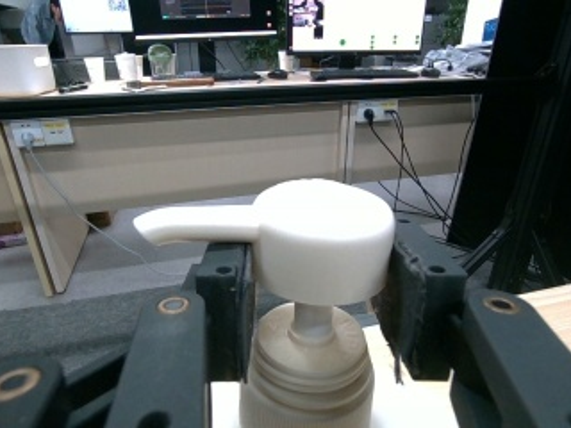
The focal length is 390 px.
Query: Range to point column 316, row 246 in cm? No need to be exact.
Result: ~8 centimeters
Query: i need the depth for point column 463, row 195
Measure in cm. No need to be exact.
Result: ~134 centimeters
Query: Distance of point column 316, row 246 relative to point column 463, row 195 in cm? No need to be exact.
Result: ~140 centimeters
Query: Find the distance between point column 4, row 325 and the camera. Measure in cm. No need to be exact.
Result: ~132 centimeters
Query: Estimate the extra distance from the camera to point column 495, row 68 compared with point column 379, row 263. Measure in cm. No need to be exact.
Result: ~101 centimeters
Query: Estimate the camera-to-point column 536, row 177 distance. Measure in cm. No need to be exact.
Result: ~119 centimeters
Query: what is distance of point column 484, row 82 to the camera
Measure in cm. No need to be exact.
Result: ~106 centimeters
